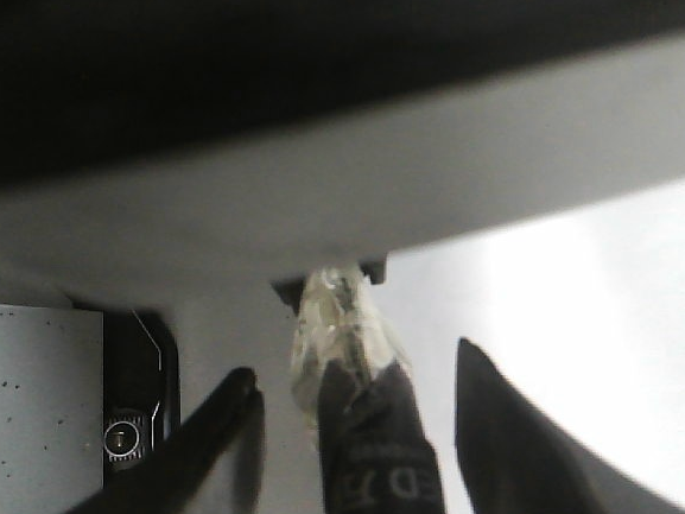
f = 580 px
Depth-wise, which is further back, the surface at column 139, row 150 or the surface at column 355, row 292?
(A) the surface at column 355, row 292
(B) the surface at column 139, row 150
A

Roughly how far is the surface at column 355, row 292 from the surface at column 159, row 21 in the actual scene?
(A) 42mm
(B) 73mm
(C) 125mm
B

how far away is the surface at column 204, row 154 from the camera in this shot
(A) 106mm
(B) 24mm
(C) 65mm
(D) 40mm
A

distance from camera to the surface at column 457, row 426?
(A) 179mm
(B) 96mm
B

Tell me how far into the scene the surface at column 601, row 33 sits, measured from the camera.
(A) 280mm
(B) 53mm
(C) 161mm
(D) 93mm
D

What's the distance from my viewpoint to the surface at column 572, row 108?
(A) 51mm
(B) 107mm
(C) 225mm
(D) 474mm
B

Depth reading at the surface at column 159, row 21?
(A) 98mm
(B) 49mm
A

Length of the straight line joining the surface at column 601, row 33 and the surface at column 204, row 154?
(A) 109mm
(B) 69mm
B

